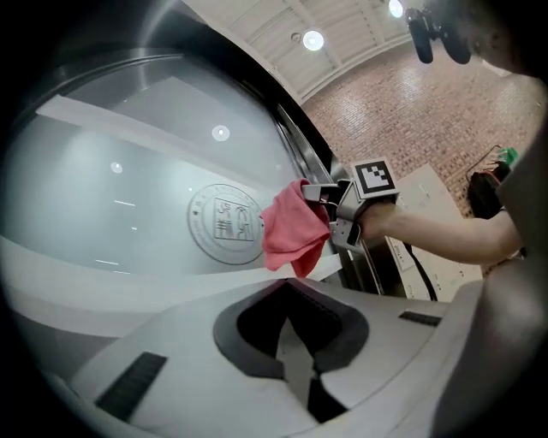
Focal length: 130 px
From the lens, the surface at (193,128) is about 17.1 cm away.
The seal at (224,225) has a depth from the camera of 14.8 cm.
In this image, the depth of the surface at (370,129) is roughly 172.4 cm.
